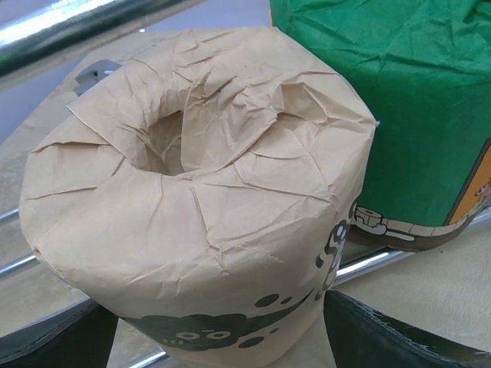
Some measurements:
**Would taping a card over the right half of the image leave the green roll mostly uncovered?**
No

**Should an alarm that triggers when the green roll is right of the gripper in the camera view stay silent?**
No

